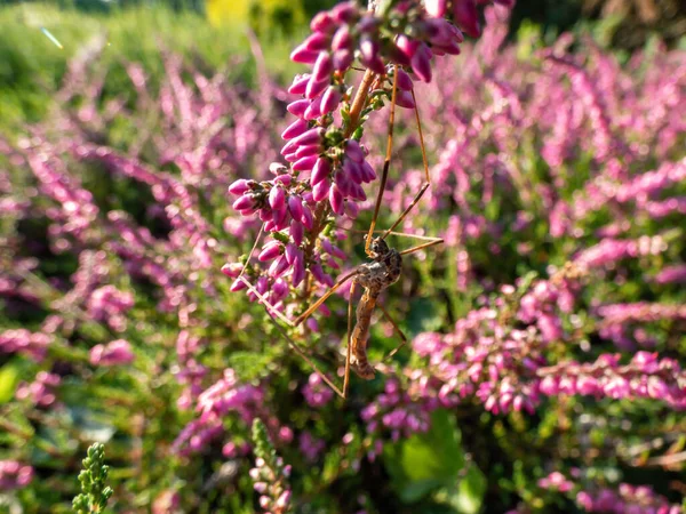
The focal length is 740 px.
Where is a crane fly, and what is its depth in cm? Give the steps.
Position in the image: (365, 273)
Edges: (326, 383), (413, 90)
Size in pixels = sqrt((413 - 326)^2 + (383 - 90)^2) = 306 px
True size ≈ 4.4 cm
Distance from the camera = focal length * true size / size in pixels = 740 * 4.4 / 306 = 10.6 cm
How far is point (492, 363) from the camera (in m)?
0.123
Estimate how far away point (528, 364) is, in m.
0.120
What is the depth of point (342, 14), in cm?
7.5
